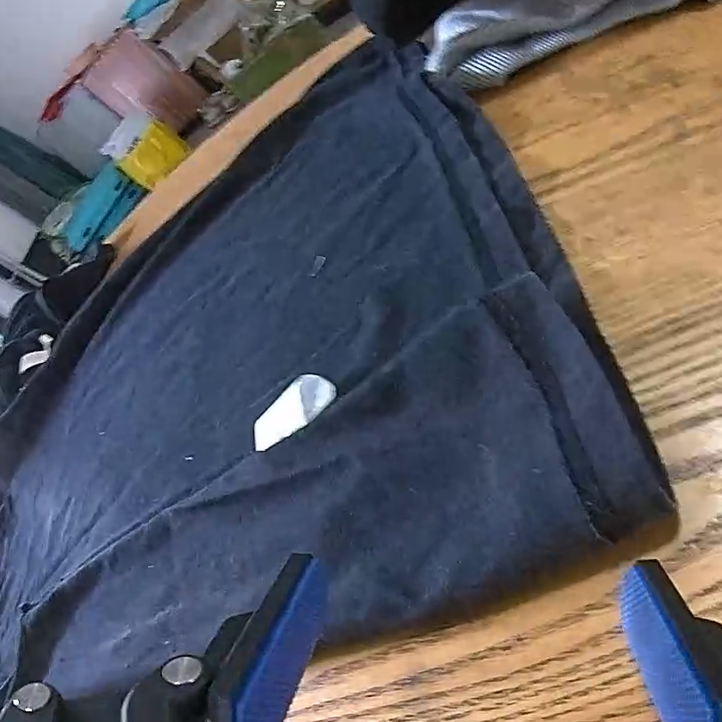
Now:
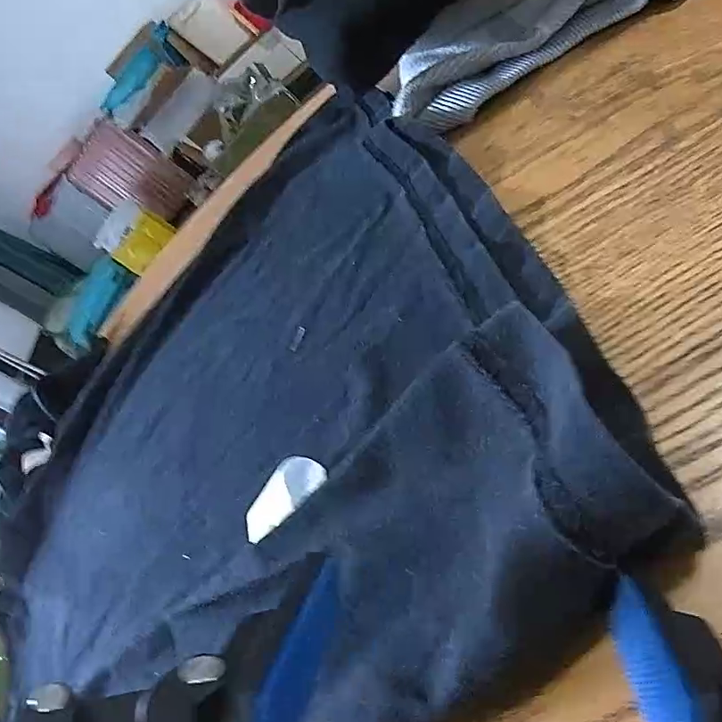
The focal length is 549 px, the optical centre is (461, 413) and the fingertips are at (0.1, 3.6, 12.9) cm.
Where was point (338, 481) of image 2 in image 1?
[351, 404]
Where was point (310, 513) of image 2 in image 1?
[322, 429]
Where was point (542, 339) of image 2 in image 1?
[554, 310]
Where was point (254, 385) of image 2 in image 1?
[270, 305]
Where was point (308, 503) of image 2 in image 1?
[320, 419]
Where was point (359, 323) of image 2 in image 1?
[377, 259]
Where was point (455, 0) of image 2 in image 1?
out of view
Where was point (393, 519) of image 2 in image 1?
[401, 442]
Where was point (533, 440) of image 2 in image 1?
[542, 398]
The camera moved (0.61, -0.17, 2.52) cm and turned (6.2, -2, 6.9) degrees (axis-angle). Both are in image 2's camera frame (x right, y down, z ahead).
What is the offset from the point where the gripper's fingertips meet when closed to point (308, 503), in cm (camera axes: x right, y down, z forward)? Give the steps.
Match in image 1: (320, 419)
Lens distortion: small
Corrected for the turn = (320, 419) rotated by (-6.2, 2, -6.9) degrees = (344, 494)
Shift in x = 344 - 308 = 36 px
Pixels from centre = 344 - 461 = -117 px
Depth = (focal length × move right - pixels from centre × move ahead) / shift = (549 × 0.61 - (-117) × 2.52) / 36 = (334.89 - (-294.84)) / 36 = 629.73 / 36 = 17.5 cm
Right of the camera ≈ -5.1 cm
Down from the camera ≈ 3.0 cm
Offset = (right, down, depth) - fingertips = (-5.1, 3.0, 17.5) - (0.1, 3.6, 12.9) = (-5.2, -0.6, 4.6) cm
Would the fingertips close on that exact spot? no
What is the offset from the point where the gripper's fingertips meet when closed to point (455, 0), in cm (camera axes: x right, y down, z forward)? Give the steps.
Match in image 1: out of view, so can't triangulate
Estimated depth ≈ 21.8 cm
Right of the camera ≈ -0.3 cm
Down from the camera ≈ -20.8 cm
Offset = (right, down, depth) - fingertips = (-0.3, -20.8, 21.8) - (0.1, 3.6, 12.9) = (-0.4, -24.4, 8.9) cm
Would the fingertips close on that exact spot? no
